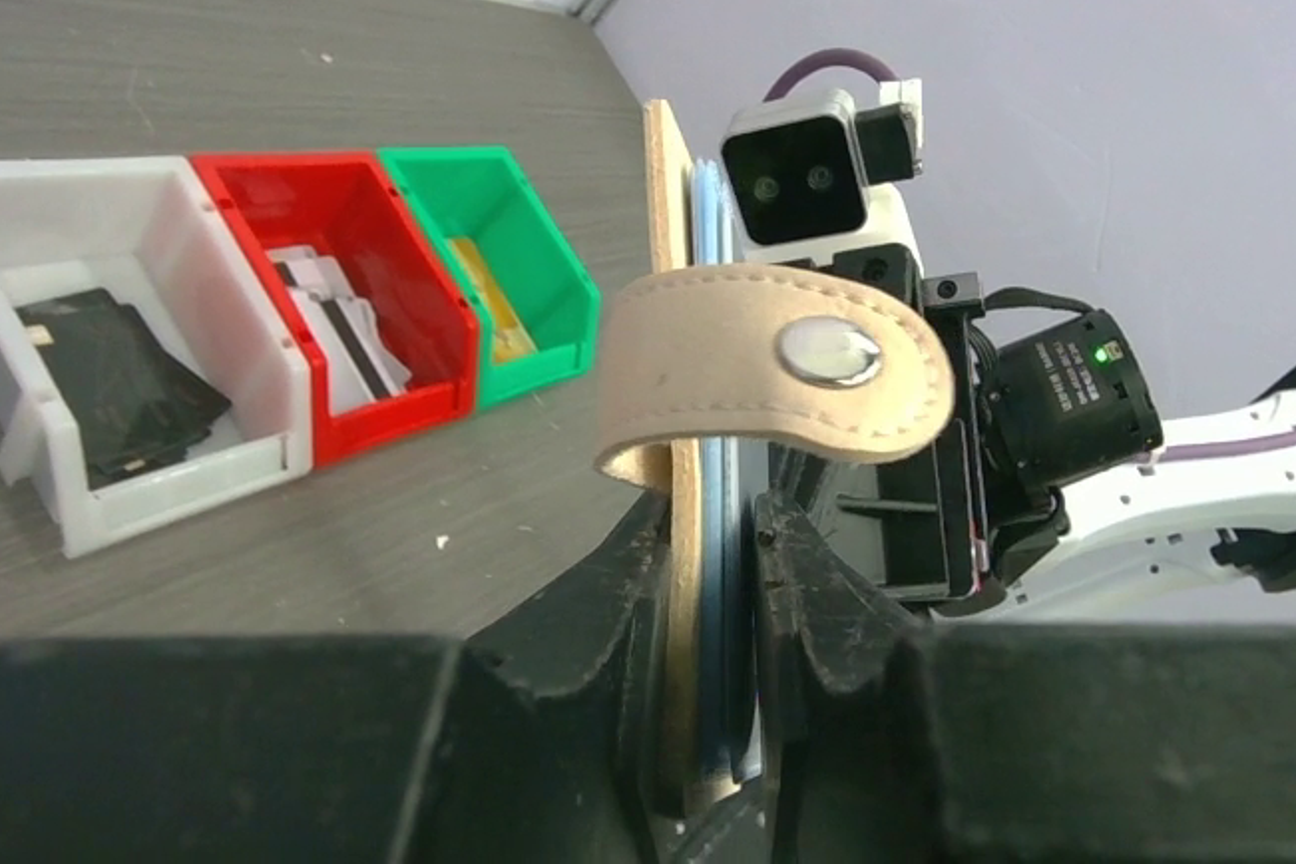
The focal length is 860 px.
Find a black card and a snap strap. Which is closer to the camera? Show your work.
Black card: pixel (116, 377), depth ≈ 45.0 cm
Snap strap: pixel (783, 377), depth ≈ 11.3 cm
Comparison: 11.3 < 45.0
Closer to the camera: snap strap
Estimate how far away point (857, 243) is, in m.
0.280
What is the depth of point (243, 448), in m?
0.445
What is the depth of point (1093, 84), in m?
0.775
